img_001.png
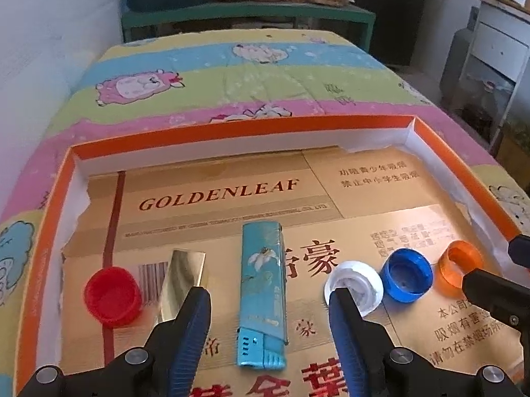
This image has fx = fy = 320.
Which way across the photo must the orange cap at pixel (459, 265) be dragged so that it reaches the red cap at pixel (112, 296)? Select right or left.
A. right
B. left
B. left
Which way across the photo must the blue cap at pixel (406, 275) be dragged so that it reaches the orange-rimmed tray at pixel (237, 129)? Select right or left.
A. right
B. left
B. left
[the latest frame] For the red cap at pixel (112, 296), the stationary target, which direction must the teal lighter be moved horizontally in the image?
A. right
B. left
B. left
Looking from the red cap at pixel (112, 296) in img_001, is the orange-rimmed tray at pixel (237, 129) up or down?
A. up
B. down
A. up
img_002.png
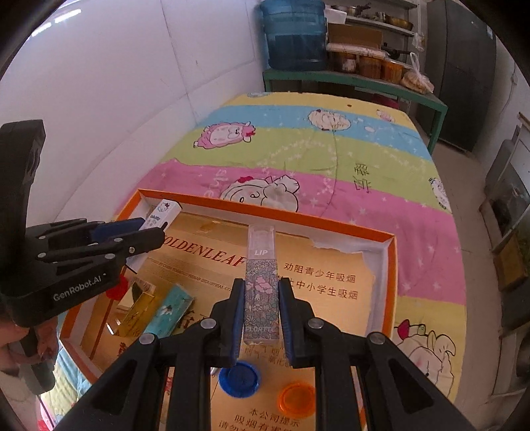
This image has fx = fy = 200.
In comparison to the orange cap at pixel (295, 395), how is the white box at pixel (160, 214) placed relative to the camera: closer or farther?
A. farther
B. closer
A. farther
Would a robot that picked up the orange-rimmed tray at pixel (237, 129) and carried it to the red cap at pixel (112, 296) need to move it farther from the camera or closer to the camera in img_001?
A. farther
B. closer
B. closer
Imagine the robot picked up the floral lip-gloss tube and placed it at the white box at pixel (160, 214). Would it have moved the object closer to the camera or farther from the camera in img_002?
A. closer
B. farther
B. farther
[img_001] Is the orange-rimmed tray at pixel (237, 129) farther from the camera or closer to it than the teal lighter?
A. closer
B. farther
B. farther
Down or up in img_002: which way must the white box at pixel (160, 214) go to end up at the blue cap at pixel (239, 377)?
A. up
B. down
B. down
